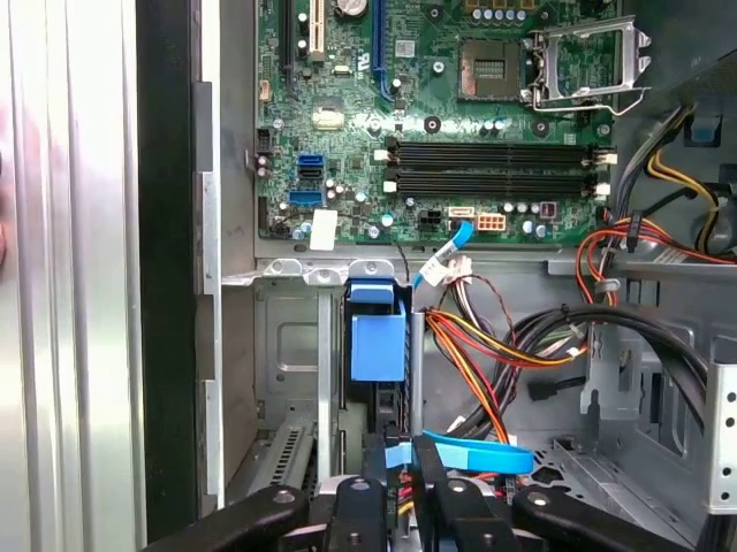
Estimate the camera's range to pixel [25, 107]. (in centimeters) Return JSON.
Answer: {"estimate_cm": 32.5}
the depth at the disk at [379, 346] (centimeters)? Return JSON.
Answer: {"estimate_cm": 17.8}
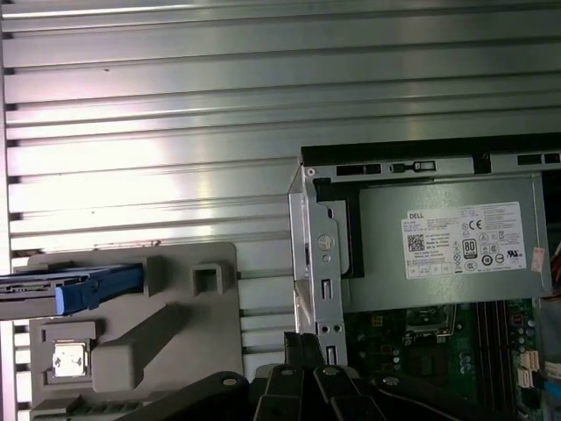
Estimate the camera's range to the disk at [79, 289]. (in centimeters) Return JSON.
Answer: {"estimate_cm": 21.5}
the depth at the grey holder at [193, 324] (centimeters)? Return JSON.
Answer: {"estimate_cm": 36.1}
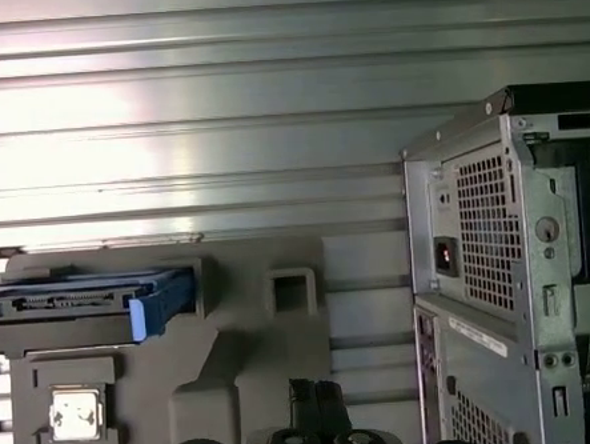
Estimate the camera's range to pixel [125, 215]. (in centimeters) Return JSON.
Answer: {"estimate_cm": 36.7}
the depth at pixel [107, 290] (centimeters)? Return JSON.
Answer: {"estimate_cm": 21.5}
